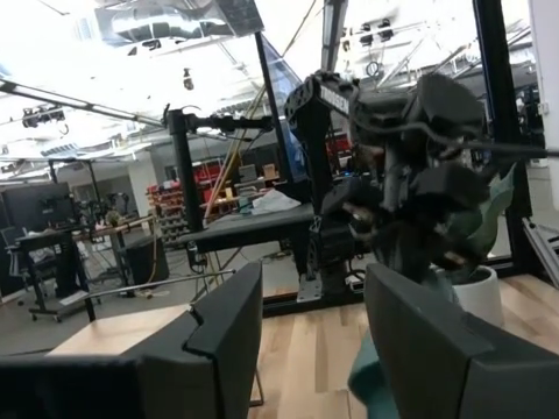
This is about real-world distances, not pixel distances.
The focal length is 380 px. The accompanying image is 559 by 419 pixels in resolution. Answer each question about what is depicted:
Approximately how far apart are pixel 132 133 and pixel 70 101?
74.2cm

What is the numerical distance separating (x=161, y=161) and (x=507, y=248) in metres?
4.496

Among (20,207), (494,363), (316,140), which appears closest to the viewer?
(494,363)

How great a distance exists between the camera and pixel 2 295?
162.30 inches

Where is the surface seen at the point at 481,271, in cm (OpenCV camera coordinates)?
(29.9, 9.2, 55.3)

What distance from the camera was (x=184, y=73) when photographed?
14.479 ft

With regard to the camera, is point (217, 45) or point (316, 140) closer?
point (316, 140)

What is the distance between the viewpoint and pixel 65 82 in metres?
4.146

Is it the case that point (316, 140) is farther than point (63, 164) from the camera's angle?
No

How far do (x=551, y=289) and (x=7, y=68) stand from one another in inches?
185.96

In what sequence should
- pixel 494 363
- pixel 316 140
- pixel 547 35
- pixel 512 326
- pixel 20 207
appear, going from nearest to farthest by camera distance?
pixel 494 363, pixel 512 326, pixel 316 140, pixel 547 35, pixel 20 207

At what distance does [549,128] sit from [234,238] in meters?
3.182

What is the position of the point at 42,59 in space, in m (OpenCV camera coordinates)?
(-2.398, -1.514, 3.798)

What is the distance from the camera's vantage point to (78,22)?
354.2cm

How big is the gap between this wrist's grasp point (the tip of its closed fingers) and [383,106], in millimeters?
330

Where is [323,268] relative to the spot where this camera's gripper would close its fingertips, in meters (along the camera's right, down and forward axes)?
(0.077, 0.098, 0.648)

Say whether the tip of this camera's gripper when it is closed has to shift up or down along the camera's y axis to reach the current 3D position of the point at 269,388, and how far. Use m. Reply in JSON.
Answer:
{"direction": "down", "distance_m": 0.220}

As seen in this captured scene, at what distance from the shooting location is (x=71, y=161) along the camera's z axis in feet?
14.934

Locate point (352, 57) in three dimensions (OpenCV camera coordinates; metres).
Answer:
(0.856, -1.787, 4.435)

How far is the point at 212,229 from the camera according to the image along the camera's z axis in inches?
45.87

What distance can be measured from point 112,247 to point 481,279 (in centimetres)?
418.5

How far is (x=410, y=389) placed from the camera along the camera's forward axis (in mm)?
78

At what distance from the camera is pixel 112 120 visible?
4.564 metres

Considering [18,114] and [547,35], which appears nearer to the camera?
[547,35]

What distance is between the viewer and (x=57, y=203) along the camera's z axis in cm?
436.3

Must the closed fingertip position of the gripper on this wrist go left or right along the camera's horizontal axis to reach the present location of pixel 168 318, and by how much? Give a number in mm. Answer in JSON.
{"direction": "left", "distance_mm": 139}

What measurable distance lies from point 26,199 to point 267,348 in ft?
14.898
